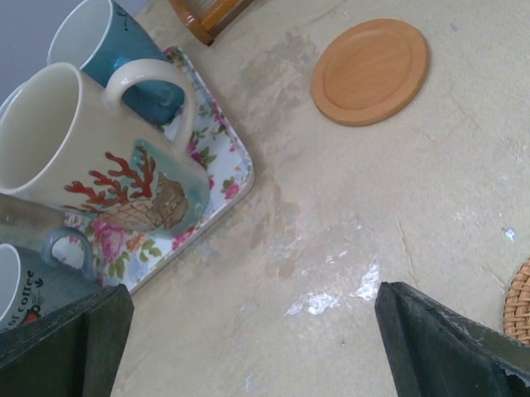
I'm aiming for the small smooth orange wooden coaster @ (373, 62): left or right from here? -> Right.
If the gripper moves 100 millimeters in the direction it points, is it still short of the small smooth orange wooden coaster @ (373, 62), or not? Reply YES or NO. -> YES.
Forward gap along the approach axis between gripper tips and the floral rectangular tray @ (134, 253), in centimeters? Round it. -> About 16 centimeters.
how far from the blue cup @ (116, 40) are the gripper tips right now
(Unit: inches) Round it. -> About 11 inches.
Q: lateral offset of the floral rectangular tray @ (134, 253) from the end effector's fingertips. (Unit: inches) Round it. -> 5 inches to the left.
